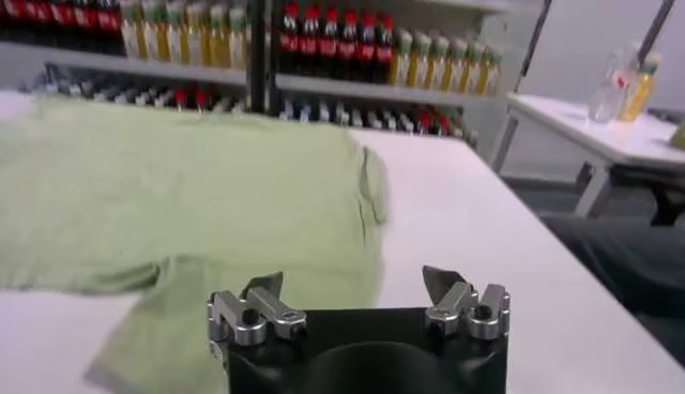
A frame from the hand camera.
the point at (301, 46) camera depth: 118.2 cm
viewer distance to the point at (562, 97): 209.4 cm
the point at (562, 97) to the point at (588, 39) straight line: 32.4 cm
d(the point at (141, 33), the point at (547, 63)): 198.5 cm
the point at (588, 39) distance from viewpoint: 192.1 cm
